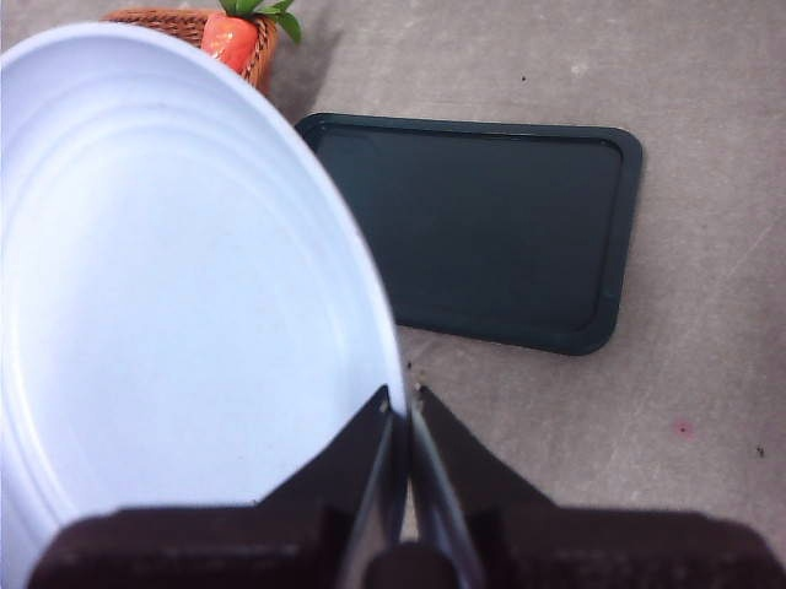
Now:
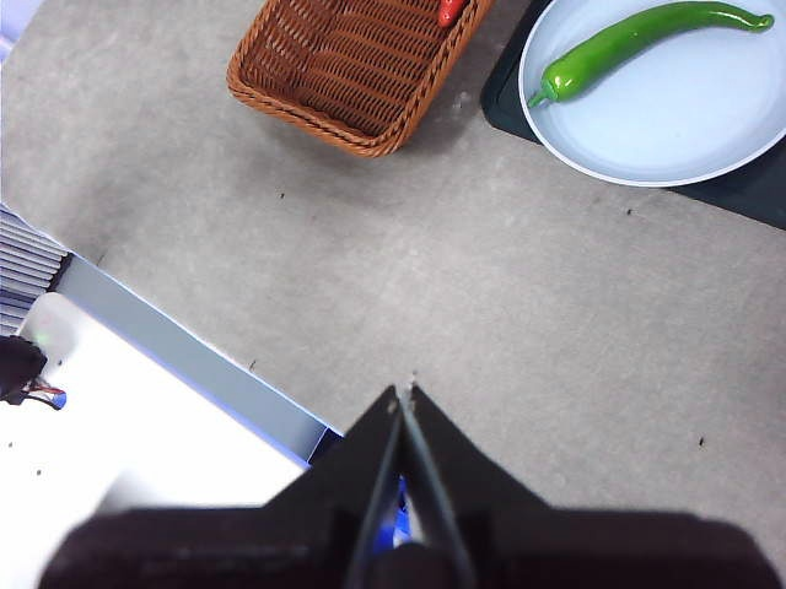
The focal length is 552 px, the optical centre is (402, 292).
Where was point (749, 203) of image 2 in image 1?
[527, 332]
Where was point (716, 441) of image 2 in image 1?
out of view
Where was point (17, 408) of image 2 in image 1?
out of view
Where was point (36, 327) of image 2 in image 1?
out of view
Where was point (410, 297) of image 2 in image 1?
hidden
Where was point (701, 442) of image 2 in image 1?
out of view
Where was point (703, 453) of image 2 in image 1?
out of view
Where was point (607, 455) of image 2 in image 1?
out of view
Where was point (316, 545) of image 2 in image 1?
on the gripper
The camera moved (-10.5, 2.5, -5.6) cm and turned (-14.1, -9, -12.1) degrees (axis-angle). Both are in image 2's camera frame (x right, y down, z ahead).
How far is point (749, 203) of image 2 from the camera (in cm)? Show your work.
Same point in image 1: (527, 332)
Lens distortion: small
Corrected for the turn = (527, 332) rotated by (14.1, 9, 12.1) degrees = (626, 231)
Parallax in x = 626 - 749 = -123 px
Pixels from centre = 626 - 402 = 224 px
Depth = (focal length × move right - pixels from centre × move ahead) / parallax = (552 × (-10.5) - 224 × (-5.6)) / (-123) = (-5796 - (-1254.4)) / (-123) = -4541.6 / (-123) = 36.9 cm
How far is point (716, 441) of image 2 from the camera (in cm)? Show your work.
Same point in image 1: out of view, so can't triangulate
Depth by eye ≈ 35.3 cm
